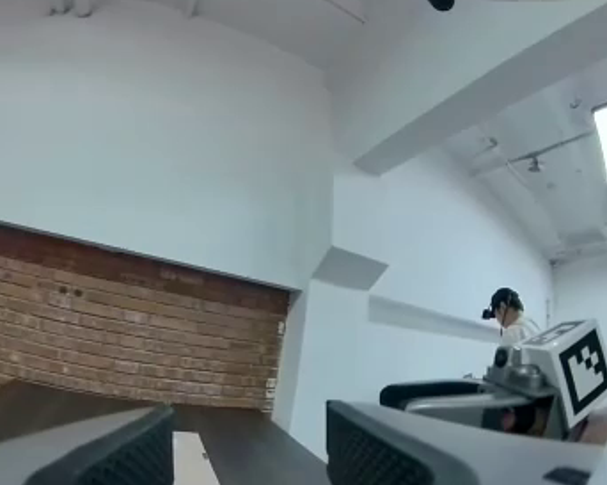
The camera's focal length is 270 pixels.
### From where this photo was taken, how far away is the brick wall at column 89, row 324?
Roughly 0.92 meters.

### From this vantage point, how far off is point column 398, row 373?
Roughly 1.80 meters.

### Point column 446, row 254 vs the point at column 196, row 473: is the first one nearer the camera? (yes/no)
No.

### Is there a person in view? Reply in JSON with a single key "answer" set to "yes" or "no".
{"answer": "yes"}

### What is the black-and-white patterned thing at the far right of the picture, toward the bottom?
It is a printed square marker on a white block-like mount.

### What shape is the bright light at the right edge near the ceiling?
The part of the light that can be seen is a four-sided panel with straight edges.

